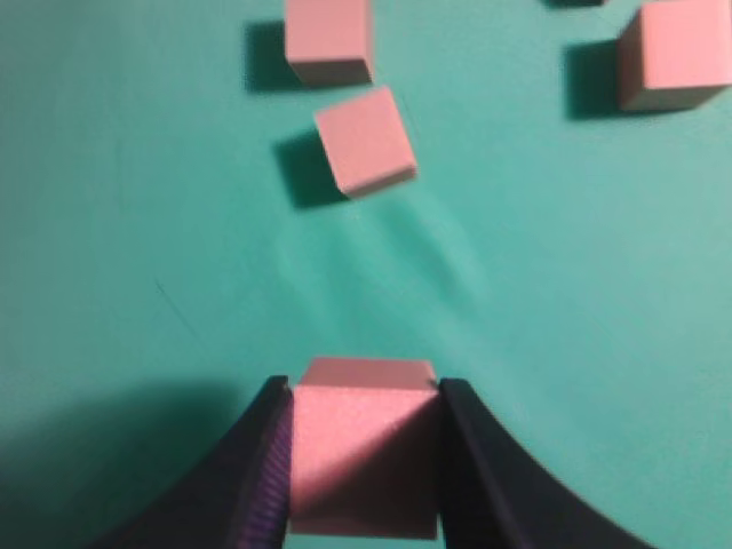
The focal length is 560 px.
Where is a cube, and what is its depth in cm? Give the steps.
Position in the image: (367, 412)
Endpoints: (293, 445), (434, 450)
Span in pixels = √((434 - 293)² + (450 - 445)²) = 141 px
Real span ≈ 2.8 cm
Distance from the camera = focal length · real span / span in pixels = 560 · 2.8 / 141 = 11.1 cm
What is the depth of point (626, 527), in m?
0.222
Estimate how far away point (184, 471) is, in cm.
24.2
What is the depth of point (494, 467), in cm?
8.3
